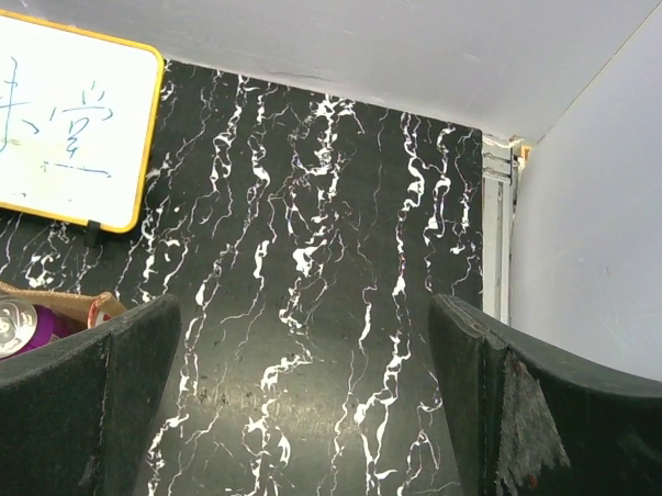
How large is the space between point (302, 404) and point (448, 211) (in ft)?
1.077

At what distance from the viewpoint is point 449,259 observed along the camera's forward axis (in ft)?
1.880

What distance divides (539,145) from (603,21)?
189 millimetres

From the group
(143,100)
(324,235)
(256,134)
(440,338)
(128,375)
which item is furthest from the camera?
(256,134)

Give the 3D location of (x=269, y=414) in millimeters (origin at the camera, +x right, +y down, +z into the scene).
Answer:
(-65, 176, 454)

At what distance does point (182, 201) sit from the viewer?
55.4 centimetres

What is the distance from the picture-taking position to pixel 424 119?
2.239 feet

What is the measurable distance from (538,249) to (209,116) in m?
0.492

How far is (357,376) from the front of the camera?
486 millimetres

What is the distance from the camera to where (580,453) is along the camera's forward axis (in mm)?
66

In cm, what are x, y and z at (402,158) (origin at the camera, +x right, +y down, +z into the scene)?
(10.5, -13.2, 64.0)

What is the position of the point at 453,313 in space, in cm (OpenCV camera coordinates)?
(3.5, 1.9, 12.4)

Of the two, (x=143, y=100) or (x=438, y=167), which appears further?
(x=438, y=167)

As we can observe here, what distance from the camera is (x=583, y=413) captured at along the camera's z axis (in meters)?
0.065

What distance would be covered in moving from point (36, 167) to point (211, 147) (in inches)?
8.24

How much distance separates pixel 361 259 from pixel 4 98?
0.448 m

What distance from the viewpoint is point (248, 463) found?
430 millimetres

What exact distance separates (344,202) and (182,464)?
363mm

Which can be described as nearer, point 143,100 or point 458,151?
point 143,100

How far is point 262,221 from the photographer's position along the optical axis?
21.99 inches

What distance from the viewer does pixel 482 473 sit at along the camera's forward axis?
0.103 metres

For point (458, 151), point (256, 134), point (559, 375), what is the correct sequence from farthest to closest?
point (458, 151) > point (256, 134) > point (559, 375)

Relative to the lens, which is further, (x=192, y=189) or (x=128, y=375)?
(x=192, y=189)
